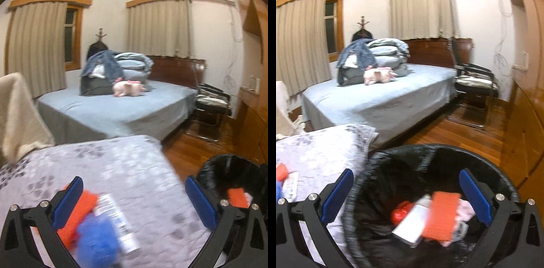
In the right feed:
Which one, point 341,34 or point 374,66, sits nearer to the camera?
point 374,66

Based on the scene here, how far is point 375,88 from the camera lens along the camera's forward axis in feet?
3.20

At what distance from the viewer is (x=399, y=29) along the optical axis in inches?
80.23

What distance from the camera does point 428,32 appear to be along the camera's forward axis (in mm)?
1787

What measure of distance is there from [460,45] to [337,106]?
2027 mm

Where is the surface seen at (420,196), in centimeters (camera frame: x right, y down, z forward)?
(2.9, 16.8, 32.1)

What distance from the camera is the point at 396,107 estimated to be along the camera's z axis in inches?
35.05

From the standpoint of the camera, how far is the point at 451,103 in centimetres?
177.5

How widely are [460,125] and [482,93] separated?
1.392ft

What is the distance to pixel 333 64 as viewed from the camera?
6.703 ft

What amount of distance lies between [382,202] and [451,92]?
152.7cm

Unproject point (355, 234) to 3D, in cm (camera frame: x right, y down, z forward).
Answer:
(-7.7, 14.5, 13.2)

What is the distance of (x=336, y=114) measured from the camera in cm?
63.3

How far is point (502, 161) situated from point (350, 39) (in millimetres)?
3255

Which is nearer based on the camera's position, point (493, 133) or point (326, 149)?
point (326, 149)

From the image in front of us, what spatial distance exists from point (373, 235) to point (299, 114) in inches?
104.49

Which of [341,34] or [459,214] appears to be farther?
[341,34]

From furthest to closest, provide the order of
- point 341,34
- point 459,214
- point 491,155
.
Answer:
point 341,34 > point 491,155 > point 459,214

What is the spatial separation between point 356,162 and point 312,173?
5.09 inches

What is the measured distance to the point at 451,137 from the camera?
1.19 metres

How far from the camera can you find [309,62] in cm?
155.7

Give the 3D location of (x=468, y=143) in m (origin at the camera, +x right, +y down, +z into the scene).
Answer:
(0.533, 0.087, 1.095)

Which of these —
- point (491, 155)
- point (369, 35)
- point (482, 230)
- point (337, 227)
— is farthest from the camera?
point (369, 35)
